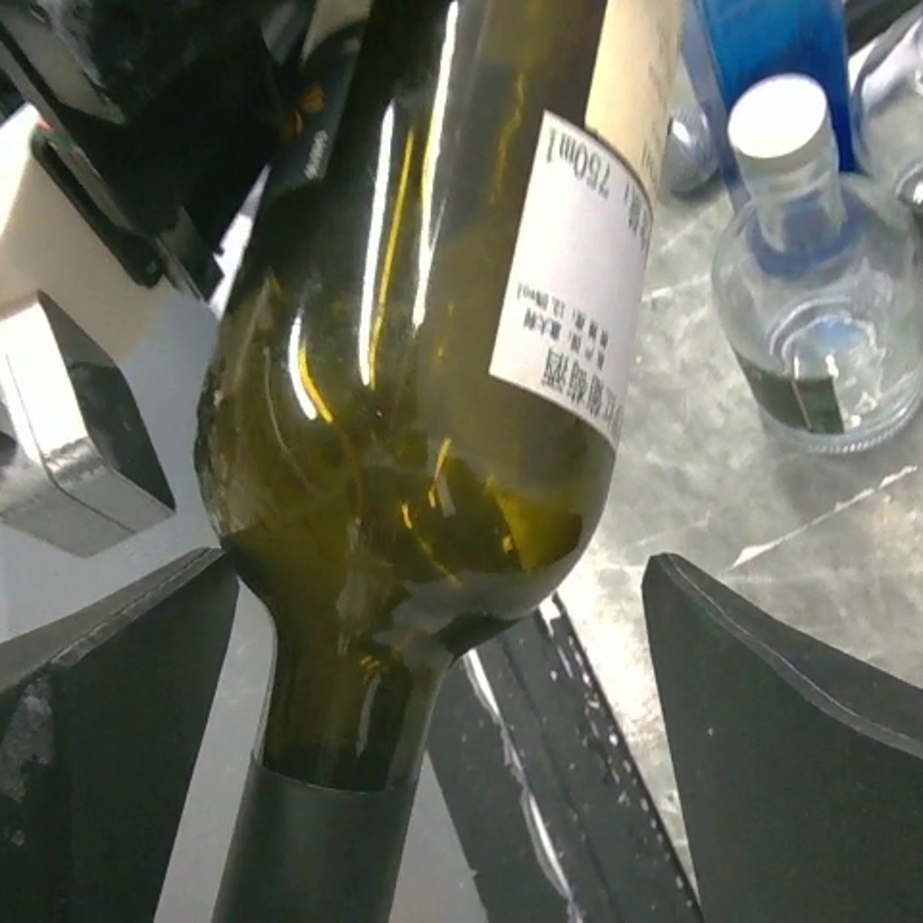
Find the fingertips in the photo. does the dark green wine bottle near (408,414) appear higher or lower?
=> higher
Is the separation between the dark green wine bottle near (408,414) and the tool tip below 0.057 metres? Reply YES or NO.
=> YES
